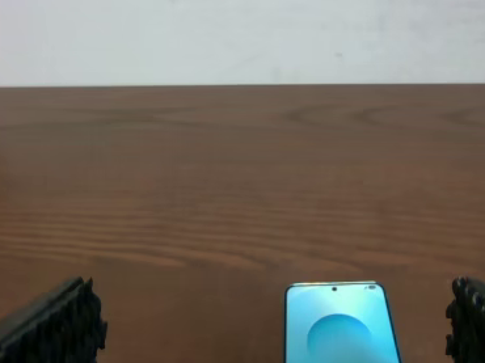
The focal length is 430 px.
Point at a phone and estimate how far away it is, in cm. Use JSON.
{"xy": [341, 347], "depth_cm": 25.6}
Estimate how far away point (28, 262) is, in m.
0.337
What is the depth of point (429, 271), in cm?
31.6
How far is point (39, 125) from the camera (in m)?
0.545
